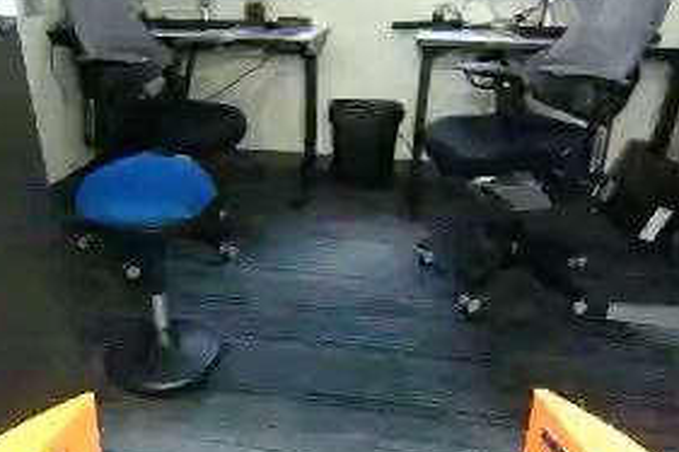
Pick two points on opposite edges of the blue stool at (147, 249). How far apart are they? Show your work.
Real size ~ 60.8 cm
Edge pixels: (144, 153), (152, 392)
Apparent size = sqrt((152 - 144)**2 + (392 - 153)**2) = 239 px
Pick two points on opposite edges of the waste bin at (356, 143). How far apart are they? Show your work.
Real size ~ 30.5 cm
Edge pixels: (334, 143), (395, 143)
Apparent size = 395 - 334 = 61 px
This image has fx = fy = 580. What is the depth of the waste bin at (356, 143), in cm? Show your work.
Distance from the camera = focal length * real size / apparent size = 580 * 30.5 / 61 = 290.0 cm
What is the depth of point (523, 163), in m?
1.751
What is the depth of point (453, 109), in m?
2.978
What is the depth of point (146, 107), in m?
2.214
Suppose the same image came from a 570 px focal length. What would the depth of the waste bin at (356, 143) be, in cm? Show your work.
Distance from the camera = focal length * real size / apparent size = 570 * 30.5 / 61 = 285.0 cm
